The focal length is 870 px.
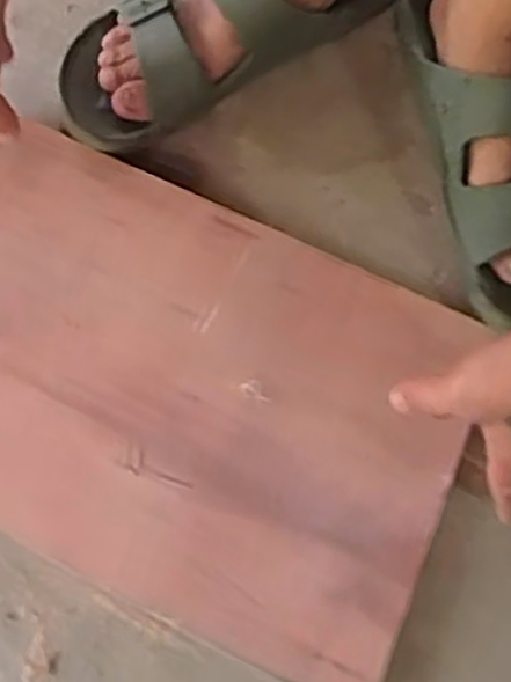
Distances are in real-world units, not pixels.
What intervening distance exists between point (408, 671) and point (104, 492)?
0.197 meters

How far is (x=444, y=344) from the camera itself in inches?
22.30

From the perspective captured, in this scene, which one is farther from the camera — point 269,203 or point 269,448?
point 269,203

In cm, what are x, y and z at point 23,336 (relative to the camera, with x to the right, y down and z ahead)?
(-14.6, -0.3, 54.2)

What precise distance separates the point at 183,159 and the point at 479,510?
0.301 meters

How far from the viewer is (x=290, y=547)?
0.515 metres

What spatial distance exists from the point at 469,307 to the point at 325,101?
19.5cm

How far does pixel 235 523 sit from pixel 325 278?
166mm

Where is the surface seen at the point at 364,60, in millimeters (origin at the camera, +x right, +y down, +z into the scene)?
(86, -219, 660)

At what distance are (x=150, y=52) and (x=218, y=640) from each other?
0.374 meters

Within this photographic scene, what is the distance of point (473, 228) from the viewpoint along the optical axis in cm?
57.7

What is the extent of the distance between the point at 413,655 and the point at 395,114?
1.211ft

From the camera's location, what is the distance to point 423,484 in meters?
0.530

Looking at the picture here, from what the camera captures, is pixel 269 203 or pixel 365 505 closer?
pixel 365 505

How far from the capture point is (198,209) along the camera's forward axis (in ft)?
1.914

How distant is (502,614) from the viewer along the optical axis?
528mm

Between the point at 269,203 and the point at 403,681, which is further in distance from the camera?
the point at 269,203

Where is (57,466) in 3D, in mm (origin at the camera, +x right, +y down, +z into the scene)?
(-117, 73, 521)

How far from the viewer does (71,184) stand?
1.910ft

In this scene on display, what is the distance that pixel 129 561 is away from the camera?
51.0 centimetres

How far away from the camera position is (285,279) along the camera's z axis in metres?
0.571
